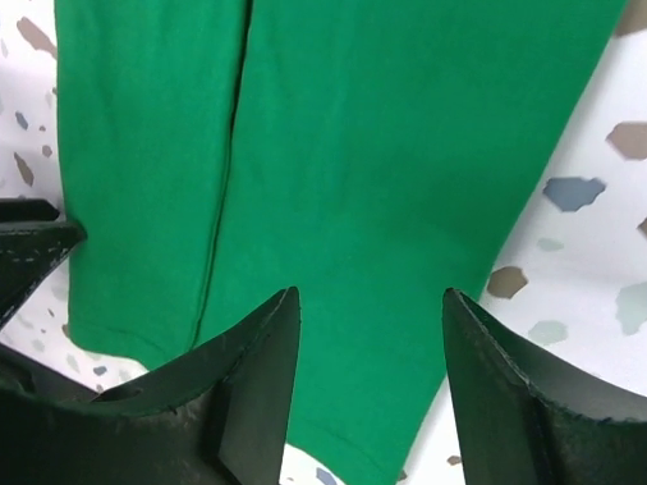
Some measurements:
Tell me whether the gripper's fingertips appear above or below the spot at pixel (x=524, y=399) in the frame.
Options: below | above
above
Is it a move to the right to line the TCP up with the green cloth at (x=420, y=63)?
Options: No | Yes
Yes
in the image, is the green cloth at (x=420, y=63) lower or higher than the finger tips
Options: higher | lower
higher
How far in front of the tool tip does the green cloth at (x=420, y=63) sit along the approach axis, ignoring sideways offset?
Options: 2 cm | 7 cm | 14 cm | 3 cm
7 cm
